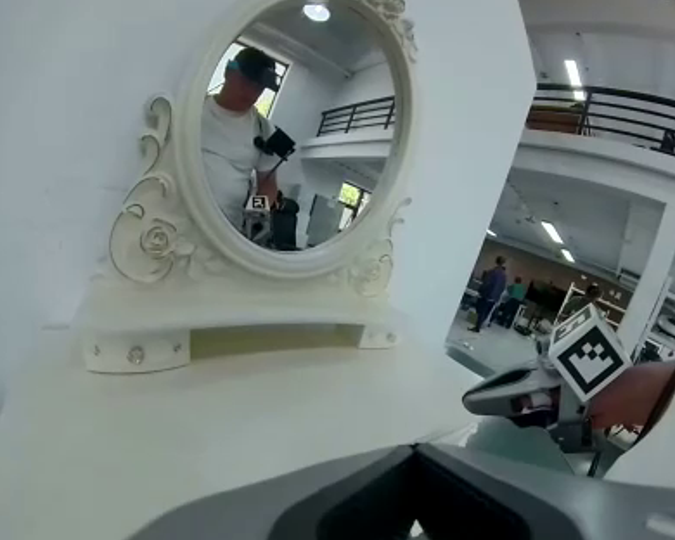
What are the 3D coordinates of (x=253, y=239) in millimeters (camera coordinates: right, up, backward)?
(-190, 70, -611)

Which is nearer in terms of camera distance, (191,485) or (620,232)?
(191,485)

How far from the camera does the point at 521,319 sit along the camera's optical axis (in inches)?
175.83

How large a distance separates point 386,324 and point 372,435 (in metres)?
0.34

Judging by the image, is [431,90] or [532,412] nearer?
[532,412]

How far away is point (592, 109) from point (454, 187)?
3.40 m

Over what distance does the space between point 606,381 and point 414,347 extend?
0.68m

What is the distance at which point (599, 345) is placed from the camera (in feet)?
0.51

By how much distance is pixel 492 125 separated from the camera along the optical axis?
93.1 cm

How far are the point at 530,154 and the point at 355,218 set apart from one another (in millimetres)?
3283

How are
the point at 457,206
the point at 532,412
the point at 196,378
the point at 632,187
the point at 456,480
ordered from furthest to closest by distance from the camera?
the point at 632,187, the point at 457,206, the point at 196,378, the point at 532,412, the point at 456,480

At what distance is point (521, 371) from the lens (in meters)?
0.24

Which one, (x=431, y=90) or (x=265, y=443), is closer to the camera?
(x=265, y=443)

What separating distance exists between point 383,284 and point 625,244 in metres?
4.69

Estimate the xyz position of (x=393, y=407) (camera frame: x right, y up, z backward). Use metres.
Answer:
(0.107, -0.281, -0.477)

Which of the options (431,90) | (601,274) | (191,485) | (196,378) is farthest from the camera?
(601,274)

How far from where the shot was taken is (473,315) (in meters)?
4.43

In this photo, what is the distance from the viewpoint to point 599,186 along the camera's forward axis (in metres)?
2.04

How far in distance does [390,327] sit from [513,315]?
5064mm

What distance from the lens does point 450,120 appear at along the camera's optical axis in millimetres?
796

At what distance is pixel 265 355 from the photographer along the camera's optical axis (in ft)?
1.84

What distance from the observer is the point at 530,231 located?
4219 mm

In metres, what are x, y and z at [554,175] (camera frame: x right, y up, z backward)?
(2.513, 1.293, -2.478)
